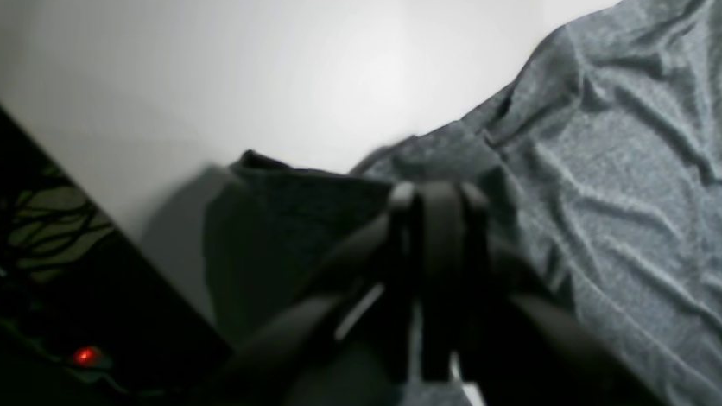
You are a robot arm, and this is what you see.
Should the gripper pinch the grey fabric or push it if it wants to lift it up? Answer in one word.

Pinch

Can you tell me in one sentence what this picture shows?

A dark, blurry gripper reaches over a crumpled grey piece of fabric on a white surface, with tangled cables and a glowing red light in the dark area at the lower left.

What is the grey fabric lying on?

A white tabletop

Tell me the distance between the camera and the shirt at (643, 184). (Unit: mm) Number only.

338

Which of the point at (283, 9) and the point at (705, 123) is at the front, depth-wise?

point at (283, 9)

